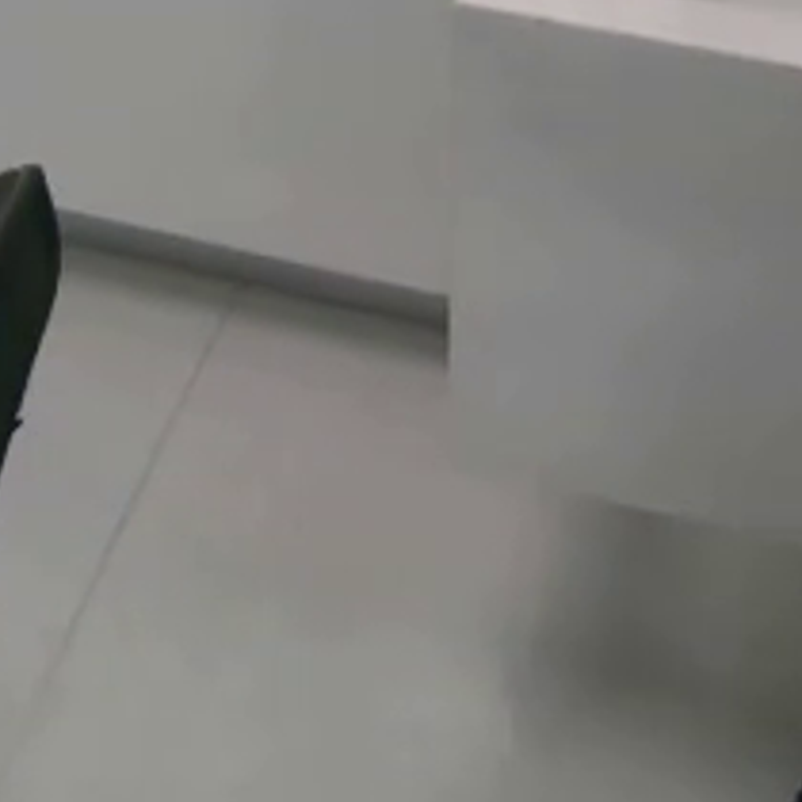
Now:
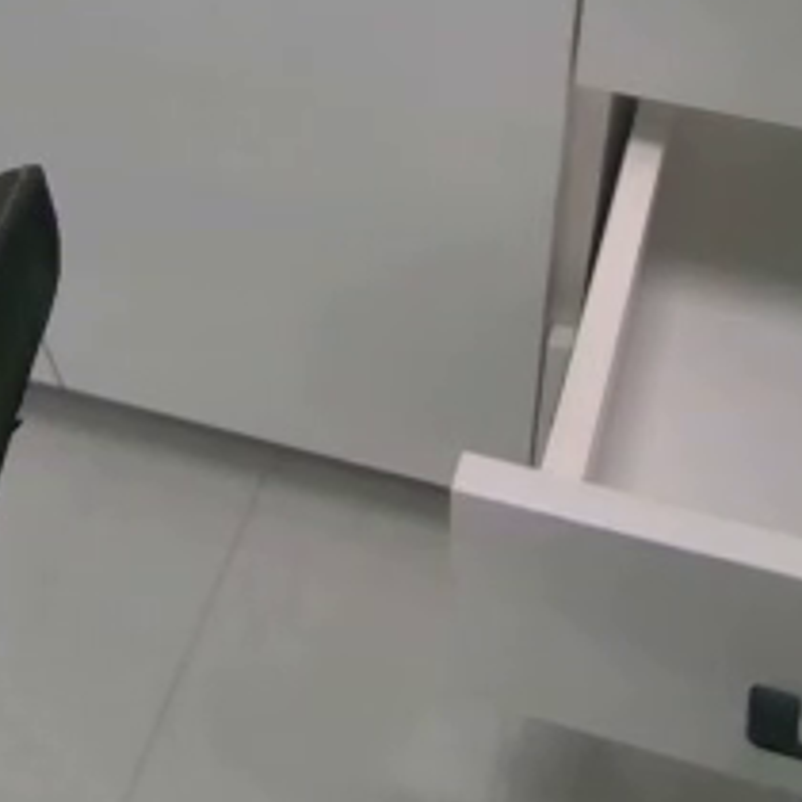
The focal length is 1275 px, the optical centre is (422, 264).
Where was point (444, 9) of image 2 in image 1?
out of view
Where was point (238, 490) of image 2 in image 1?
[196, 325]
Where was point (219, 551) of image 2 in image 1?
[171, 393]
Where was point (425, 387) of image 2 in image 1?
[419, 136]
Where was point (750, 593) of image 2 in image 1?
out of view
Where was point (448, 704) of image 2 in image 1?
[450, 565]
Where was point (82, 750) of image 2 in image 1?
out of view
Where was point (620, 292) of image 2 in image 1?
out of view
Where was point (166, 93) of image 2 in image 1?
out of view
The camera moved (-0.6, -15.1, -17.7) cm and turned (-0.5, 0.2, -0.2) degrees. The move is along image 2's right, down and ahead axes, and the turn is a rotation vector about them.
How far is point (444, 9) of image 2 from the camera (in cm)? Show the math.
In image 1: out of view, so can't triangulate
Estimated depth ≈ 59.1 cm
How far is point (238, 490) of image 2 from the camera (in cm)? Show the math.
In image 1: (196, 325)
Lens distortion: small
Without the rotation = (196, 325) rotated by (0.5, -0.2, 0.2) degrees = (191, 313)
Disparity in y = 313 − 490 = -177 px
Pixels from centre = 313 − 264 = 49 px
Depth = (focal length × move down − pixels from centre × move ahead) / disparity = (1275 × (-15.1) − 49 × (-17.7)) / (-177) = (-19252.5 − (-867.3)) / (-177) = -18385.2 / (-177) = 103.9 cm
